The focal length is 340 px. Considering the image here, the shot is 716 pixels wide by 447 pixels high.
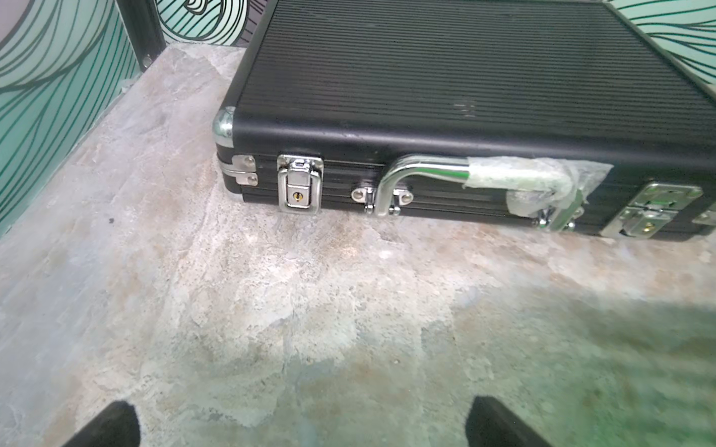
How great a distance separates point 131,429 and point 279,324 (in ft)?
0.325

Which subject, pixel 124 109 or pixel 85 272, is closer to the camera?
pixel 85 272

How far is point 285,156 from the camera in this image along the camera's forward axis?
0.190 meters

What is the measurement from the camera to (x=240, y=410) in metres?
0.152

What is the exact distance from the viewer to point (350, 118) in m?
0.194

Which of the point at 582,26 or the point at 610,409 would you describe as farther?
the point at 582,26

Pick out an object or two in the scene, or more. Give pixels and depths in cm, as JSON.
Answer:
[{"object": "black latched case", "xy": [478, 82], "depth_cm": 23.0}]

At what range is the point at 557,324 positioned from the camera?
201 mm

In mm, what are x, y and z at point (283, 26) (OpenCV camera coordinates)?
(-60, -145, 258)

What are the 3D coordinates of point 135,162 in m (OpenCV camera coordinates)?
(-0.176, -0.045, 0.242)

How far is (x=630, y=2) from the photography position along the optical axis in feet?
1.205

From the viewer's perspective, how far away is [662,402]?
184 mm

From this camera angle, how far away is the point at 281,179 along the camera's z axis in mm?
196

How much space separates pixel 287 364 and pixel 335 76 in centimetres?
16.6

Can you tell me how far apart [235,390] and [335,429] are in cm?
4.9

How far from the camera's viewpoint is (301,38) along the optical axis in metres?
0.248

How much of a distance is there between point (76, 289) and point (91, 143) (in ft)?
0.449

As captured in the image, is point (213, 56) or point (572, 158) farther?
point (213, 56)
